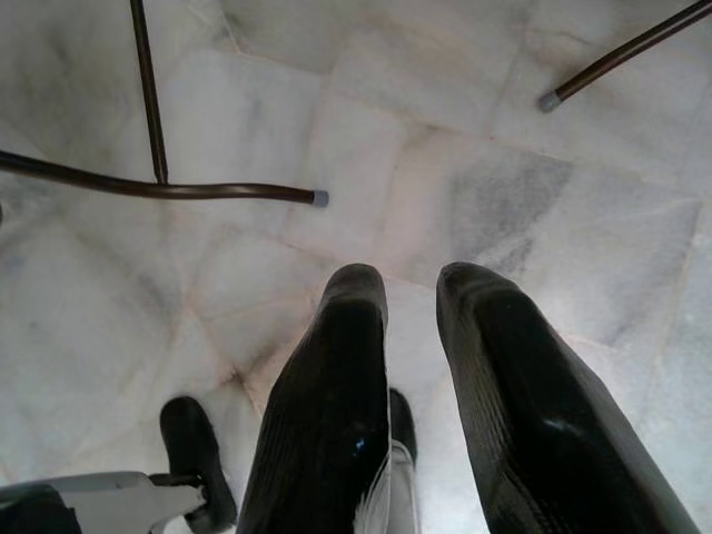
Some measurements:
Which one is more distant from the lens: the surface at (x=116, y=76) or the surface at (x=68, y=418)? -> the surface at (x=116, y=76)
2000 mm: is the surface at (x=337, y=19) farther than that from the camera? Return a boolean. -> false
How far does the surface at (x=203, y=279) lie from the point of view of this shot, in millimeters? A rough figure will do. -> 714 mm
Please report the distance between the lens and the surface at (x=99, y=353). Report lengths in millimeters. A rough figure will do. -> 716 mm
